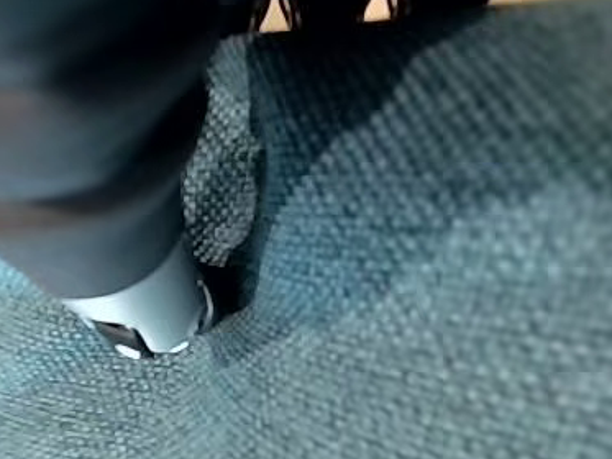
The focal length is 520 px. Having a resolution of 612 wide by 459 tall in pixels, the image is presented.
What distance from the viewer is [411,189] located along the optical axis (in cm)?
9.2

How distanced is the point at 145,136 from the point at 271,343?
0.187ft

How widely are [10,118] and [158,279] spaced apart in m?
0.047

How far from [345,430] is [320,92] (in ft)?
0.206

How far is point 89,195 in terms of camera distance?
0.068m

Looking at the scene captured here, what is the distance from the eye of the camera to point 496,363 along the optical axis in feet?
0.284

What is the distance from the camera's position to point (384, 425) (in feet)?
0.309

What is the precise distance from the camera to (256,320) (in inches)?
4.33

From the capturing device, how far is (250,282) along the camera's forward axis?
0.110 metres

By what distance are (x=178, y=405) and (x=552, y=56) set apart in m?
0.101

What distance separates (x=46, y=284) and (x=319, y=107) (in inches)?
2.29

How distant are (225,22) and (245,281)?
5.3 cm

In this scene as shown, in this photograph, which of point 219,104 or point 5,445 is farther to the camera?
point 5,445

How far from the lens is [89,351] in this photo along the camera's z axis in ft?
0.403

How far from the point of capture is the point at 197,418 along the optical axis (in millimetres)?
117

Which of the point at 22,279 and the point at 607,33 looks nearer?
the point at 607,33

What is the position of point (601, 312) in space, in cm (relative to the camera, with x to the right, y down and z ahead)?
(4.1, 1.2, 8.1)

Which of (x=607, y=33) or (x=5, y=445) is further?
(x=5, y=445)

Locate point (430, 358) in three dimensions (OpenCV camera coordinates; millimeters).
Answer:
(21, 22, 91)

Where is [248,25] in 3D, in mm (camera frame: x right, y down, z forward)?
(-10, -35, 91)

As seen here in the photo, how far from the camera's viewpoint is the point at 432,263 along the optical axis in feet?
0.296
